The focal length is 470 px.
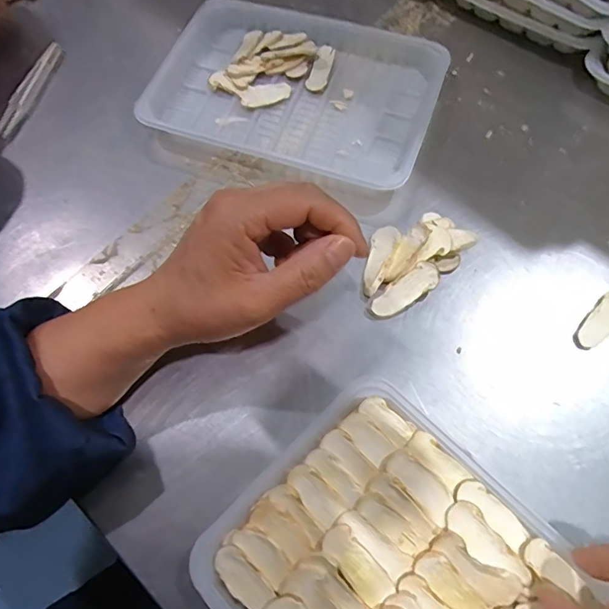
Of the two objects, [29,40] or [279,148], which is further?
[29,40]

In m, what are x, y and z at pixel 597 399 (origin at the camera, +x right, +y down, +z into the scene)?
(0.193, 0.063, 0.308)

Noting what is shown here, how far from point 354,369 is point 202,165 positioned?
213mm

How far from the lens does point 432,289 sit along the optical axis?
0.34 m

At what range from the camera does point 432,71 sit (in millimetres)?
409

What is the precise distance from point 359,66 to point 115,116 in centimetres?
22.1

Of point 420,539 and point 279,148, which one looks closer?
point 420,539

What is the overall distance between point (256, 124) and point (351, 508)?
0.31 metres

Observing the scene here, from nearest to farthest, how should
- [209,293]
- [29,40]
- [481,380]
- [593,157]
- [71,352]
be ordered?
1. [209,293]
2. [71,352]
3. [481,380]
4. [593,157]
5. [29,40]

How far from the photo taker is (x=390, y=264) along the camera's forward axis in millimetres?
339

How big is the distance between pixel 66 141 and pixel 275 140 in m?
0.18

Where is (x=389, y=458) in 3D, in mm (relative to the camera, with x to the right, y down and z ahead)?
(50, 91, 274)

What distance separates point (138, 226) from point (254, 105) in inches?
5.70

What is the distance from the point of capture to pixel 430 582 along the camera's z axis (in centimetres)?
24.9

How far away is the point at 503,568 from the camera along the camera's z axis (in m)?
0.25

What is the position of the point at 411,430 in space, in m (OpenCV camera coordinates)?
(0.065, 0.077, 0.283)

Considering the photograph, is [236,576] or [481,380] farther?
[481,380]

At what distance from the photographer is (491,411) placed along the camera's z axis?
309 millimetres

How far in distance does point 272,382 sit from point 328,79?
0.28 meters

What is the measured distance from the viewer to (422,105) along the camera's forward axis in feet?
1.31

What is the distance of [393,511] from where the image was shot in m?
0.27

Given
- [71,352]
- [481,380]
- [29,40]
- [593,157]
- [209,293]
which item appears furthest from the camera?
[29,40]

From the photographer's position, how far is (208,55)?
0.44 m
